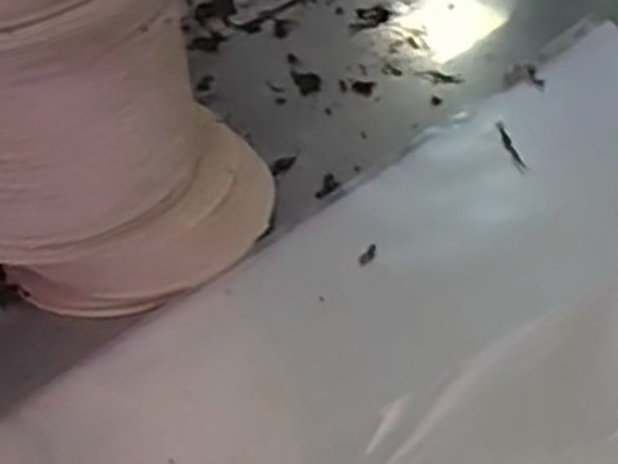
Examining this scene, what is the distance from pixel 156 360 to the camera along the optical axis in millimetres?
613

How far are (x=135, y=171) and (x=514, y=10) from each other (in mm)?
376

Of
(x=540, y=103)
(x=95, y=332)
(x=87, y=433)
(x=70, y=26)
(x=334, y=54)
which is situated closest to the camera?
(x=70, y=26)

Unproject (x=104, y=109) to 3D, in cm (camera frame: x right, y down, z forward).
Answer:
(-10.4, -6.5, 54.5)

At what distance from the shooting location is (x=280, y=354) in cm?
59.7

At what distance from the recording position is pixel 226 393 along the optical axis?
0.58m

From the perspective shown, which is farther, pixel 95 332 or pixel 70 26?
pixel 95 332

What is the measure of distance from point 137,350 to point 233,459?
0.11m

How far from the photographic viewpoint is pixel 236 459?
542 millimetres

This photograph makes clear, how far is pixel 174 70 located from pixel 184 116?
0.105ft

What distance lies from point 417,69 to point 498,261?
224mm

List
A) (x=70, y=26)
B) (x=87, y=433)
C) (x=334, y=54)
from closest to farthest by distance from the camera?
1. (x=70, y=26)
2. (x=87, y=433)
3. (x=334, y=54)

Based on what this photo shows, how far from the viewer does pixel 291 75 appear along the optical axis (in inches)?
31.21

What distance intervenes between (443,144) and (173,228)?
0.20 meters

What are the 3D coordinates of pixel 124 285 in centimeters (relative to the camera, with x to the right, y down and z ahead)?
(-10.8, 3.1, 63.3)

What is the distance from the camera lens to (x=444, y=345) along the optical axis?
57.8 centimetres

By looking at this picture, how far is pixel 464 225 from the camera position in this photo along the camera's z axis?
25.35 inches

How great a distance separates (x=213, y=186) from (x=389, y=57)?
0.775 ft

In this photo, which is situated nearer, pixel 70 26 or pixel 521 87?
pixel 70 26

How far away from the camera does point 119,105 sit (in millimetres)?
550

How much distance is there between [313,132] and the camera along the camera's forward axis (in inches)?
29.47

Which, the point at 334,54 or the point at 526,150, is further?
the point at 334,54

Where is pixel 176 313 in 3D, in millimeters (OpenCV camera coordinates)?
(-78, 49, 638)
